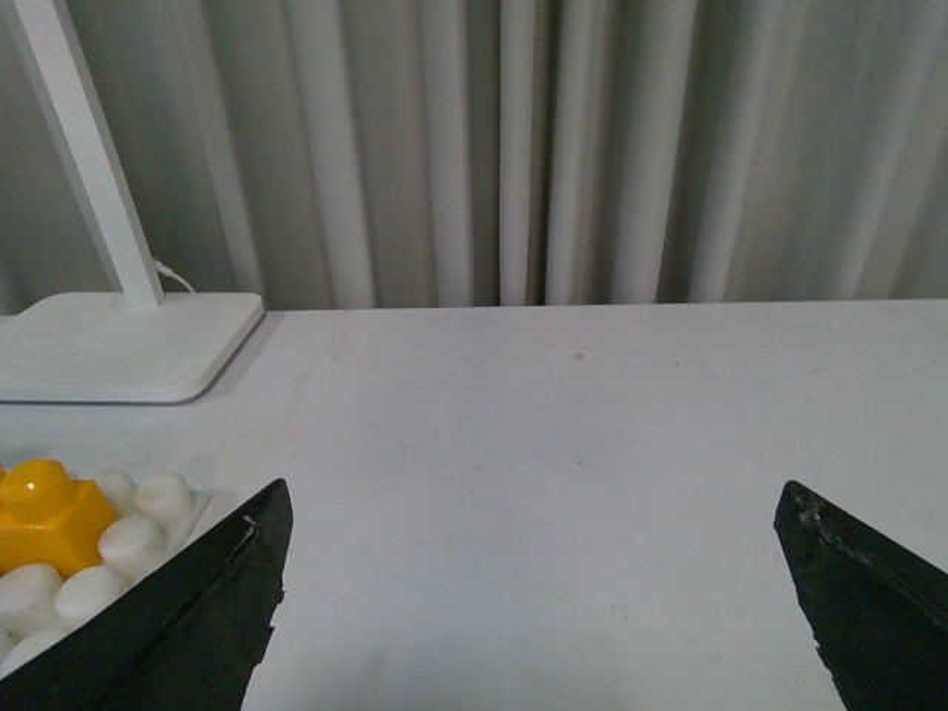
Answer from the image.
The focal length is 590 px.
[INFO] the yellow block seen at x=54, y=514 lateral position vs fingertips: 19.2 centimetres left.
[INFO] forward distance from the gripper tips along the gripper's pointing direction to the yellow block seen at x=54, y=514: 11.1 centimetres.
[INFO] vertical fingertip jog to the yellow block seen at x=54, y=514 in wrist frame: 11.6 centimetres down.
